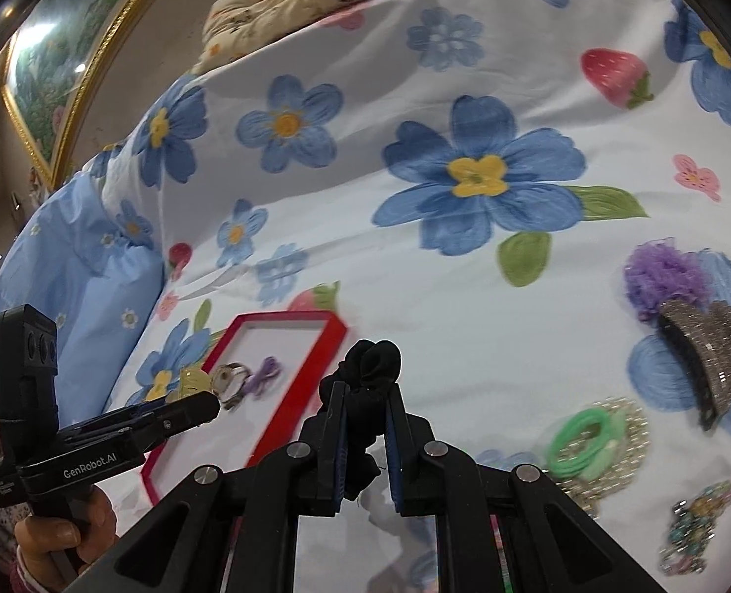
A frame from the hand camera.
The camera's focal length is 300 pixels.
- Estimate how far from the lens point x=522, y=263 is. Tell me briefly.
- About 23.8 centimeters from the camera.
- How far does the camera sit from point x=145, y=174? Tell me briefly.
- It's 50.7 centimeters away.
- Is point x=133, y=198 nearer to the point the photo was taken from than point x=464, y=70? (yes/no)
- no
- how far away is point x=338, y=438 from the camera in this shot
Tell me briefly.
- It's roughly 8.1 centimeters from the lens.
- camera to point x=312, y=201 distance pls
Tell me briefly.
- Estimated at 46.7 centimeters.
- What depth does the camera see point x=423, y=553 at? Tell me briefly.
- Close to 13.0 centimeters.
